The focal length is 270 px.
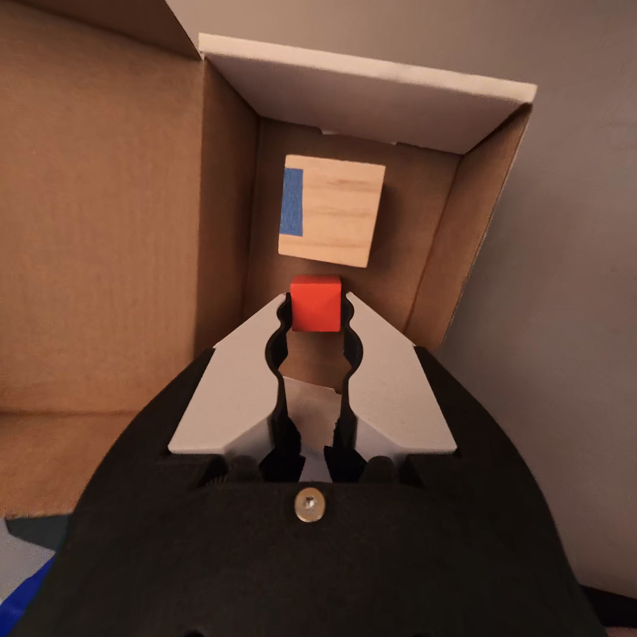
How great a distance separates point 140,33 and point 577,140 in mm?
172

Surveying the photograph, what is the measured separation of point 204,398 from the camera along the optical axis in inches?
2.99

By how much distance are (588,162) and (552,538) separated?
0.153 metres

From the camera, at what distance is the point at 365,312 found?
11.4cm

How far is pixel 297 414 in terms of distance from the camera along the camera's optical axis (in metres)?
0.154

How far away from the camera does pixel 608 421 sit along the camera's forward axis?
0.507 feet

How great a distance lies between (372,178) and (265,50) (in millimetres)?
51

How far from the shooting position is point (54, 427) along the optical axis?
0.368 feet

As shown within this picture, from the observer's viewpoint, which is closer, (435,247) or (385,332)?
(385,332)

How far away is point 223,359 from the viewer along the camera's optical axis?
90 mm

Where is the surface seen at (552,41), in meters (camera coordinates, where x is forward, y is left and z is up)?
(0.110, -0.096, 0.114)

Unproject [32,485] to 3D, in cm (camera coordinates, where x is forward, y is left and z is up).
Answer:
(9.1, 9.8, -5.7)

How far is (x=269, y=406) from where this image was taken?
0.241 ft

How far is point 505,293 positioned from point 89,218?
190 millimetres

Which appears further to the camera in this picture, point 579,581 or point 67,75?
point 579,581

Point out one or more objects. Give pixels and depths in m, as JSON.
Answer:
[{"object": "mailer box", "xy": [431, 241], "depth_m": 0.140}]

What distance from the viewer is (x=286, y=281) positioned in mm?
160

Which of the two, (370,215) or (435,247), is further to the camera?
(435,247)
